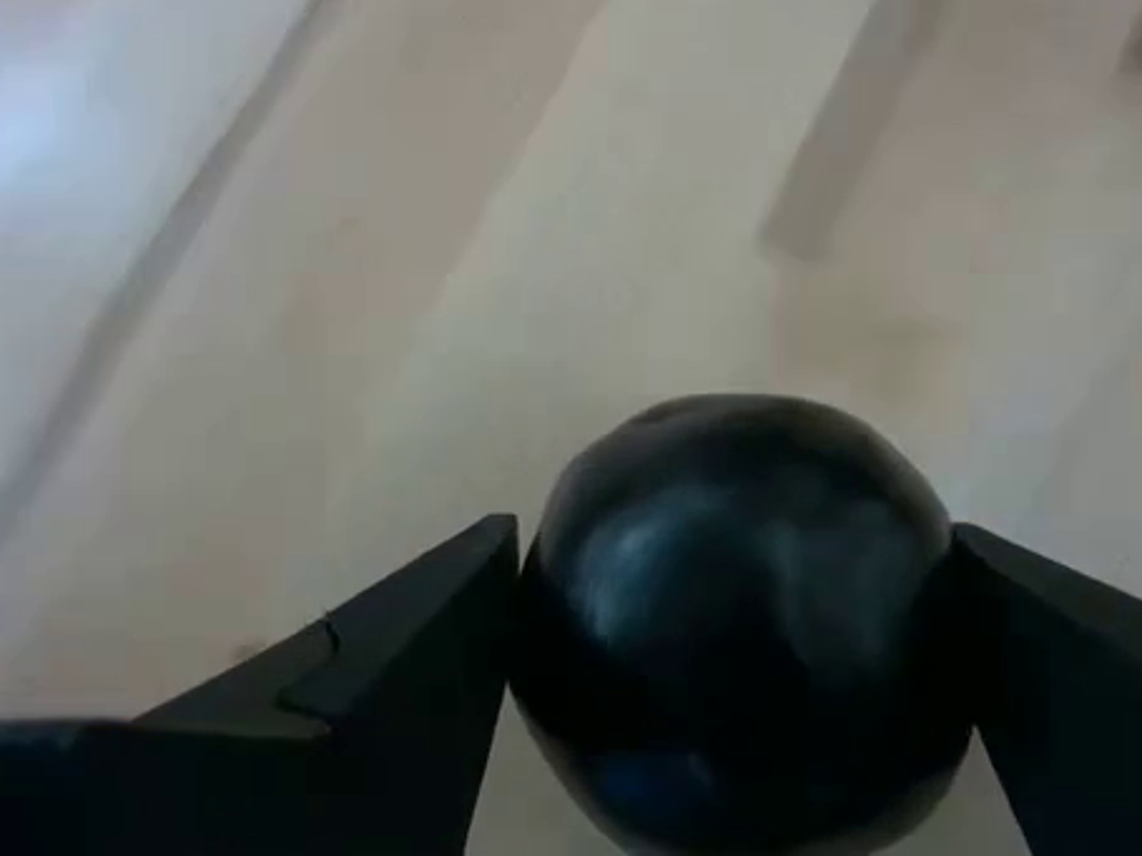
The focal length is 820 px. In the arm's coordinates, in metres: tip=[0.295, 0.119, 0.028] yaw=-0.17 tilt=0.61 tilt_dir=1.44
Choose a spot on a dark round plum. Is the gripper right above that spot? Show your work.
Dark round plum: at (736, 618)
Where the gripper would land: (729, 553)
Gap right in the image ≈ 0.000 m
Gap up in the image ≈ -0.009 m
Image right, in the arm's axes = (cos(yaw), sin(yaw)) = (cos(-0.17), sin(-0.17)) = (0.986, -0.169)
Image up, in the arm's axes = (-sin(yaw), cos(yaw)) = (0.169, 0.986)
Move = gap right × image right + gap up × image up = 0.000 × (0.986, -0.169) + (-0.009) × (0.169, 0.986) = (-0.002, -0.009) m
New position = tip + move = (0.295, 0.119) + (-0.002, -0.009) = (0.293, 0.110) m
Length of the move = √((-0.002)² + (-0.009)²) = 0.009 m
Lined up (within 0.02 m)? 0.009 < 0.02, so yes
